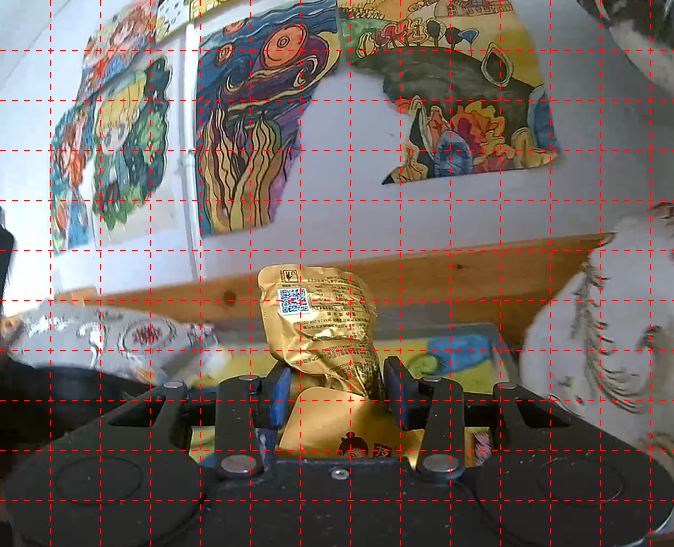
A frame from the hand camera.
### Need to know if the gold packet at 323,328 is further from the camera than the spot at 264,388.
Yes

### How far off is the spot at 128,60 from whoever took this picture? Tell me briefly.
The spot at 128,60 is at a depth of 51.2 cm.

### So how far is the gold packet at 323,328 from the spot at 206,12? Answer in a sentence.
The spot at 206,12 lies at a distance from the gold packet at 323,328 of about 63.2 cm.

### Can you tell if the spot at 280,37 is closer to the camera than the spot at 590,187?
No

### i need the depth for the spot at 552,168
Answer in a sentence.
The spot at 552,168 appears at a camera distance of 35.8 cm.

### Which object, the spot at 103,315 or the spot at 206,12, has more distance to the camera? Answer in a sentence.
Given the spot at 103,315 and the spot at 206,12, the farther one from the lens is the spot at 206,12.

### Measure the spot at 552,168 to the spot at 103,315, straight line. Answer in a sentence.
The real-world distance between the spot at 552,168 and the spot at 103,315 is approximately 61.2 cm.

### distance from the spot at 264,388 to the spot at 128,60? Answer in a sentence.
The spot at 128,60 lies at a distance from the spot at 264,388 of about 75.2 cm.

